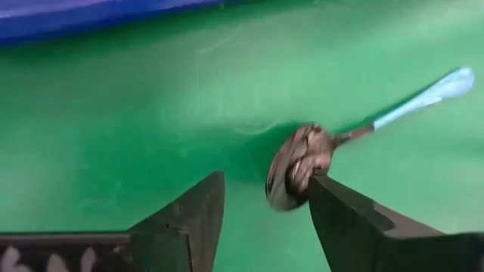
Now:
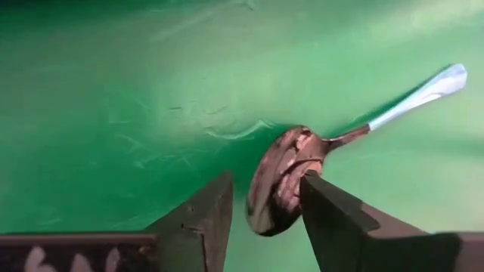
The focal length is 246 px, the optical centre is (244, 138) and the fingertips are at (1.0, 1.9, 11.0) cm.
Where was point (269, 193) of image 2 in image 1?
[284, 174]
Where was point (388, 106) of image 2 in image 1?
[393, 107]
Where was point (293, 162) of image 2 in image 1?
[304, 153]
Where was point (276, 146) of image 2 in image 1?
[290, 139]
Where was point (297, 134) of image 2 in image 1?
[308, 131]
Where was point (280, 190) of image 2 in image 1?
[293, 172]
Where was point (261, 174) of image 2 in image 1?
[277, 161]
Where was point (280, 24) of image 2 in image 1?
[295, 38]
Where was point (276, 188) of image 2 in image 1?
[290, 170]
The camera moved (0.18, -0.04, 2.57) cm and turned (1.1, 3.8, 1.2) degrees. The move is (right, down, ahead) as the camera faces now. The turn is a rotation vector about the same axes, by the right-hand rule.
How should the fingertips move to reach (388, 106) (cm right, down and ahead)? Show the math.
In image 1: (393, 107)
Lens distortion: small
Corrected for the turn = (393, 107) rotated by (-1.1, -3.8, -1.2) degrees = (371, 110)
Parallax in x = 371 - 388 = -17 px
Pixels from centre = 371 - 244 = 127 px
Depth = (focal length * move right - pixels from centre * move ahead) / parallax = (246 * 0.18 - 127 * 2.57) / (-17) = (44.28 - 326.39) / (-17) = -282.11 / (-17) = 16.6 cm
Right of the camera = (x - centre x) * depth / focal length = (388 - 244) * 16.6 / 246 = 9.7 cm
Down from the camera = (y - centre y) * depth / focal length = (106 - 138) * 16.6 / 246 = -2.2 cm
Offset = (right, down, depth) - fingertips = (9.7, -2.2, 16.6) - (1.0, 1.9, 11.0) = (8.7, -4.1, 5.6) cm
Between the fingers? no
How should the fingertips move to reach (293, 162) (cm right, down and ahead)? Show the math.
In image 1: (304, 153)
Lens distortion: small
Corrected for the turn = (304, 153) rotated by (-1.1, -3.8, -1.2) degrees = (287, 156)
Parallax in x = 287 - 293 = -6 px, too small to triangulate
Depth by eye ≈ 11.0 cm
Right of the camera = (x - centre x) * depth / focal length = (293 - 244) * 11.0 / 246 = 2.2 cm
Down from the camera = (y - centre y) * depth / focal length = (162 - 138) * 11.0 / 246 = 1.1 cm
Offset = (right, down, depth) - fingertips = (2.2, 1.1, 11.0) - (1.0, 1.9, 11.0) = (1.2, -0.8, 0.0) cm
Between the fingers? yes
